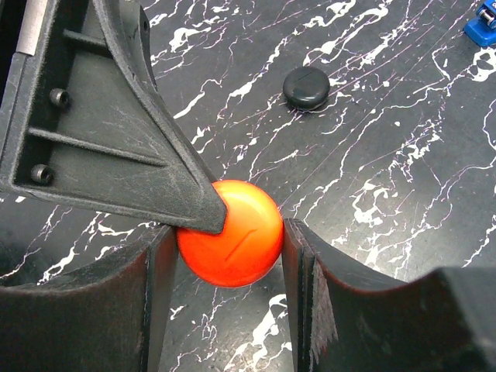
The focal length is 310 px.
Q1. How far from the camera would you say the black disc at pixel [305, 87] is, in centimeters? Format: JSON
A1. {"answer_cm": 31}

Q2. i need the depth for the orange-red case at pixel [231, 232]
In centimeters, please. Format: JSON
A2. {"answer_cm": 13}

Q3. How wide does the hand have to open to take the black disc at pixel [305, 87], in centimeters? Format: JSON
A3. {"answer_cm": 5}

